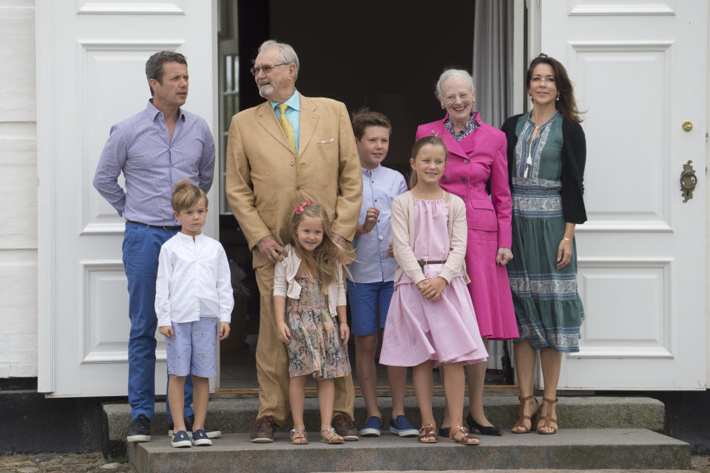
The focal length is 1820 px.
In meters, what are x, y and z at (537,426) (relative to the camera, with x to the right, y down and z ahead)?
(0.85, 0.88, 8.46)

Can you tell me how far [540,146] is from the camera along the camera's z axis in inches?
329

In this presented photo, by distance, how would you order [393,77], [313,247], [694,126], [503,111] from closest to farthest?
[313,247] → [694,126] → [503,111] → [393,77]

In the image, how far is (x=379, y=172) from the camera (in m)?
8.52

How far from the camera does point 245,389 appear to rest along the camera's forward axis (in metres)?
9.12

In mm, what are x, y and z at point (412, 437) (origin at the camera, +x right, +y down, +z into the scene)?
(252, 885, 8008)

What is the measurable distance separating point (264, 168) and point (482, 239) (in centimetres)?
102

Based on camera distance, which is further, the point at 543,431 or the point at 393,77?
the point at 393,77

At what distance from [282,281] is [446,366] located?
791mm

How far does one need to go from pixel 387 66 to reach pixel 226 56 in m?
1.70

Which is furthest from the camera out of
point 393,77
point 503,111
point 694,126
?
point 393,77

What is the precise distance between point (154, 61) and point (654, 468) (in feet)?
9.23

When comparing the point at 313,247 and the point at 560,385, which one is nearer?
the point at 313,247

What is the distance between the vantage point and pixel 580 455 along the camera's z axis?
782 cm

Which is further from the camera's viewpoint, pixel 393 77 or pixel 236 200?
pixel 393 77

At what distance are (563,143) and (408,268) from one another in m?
1.11

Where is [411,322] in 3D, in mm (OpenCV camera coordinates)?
(242, 368, 7797)

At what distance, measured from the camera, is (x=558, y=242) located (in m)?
8.36

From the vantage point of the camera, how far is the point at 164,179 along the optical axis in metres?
8.00

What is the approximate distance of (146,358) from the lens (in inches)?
319

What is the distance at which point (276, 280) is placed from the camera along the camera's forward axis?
771cm

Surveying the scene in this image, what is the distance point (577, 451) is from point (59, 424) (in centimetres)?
266

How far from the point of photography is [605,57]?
9.15m
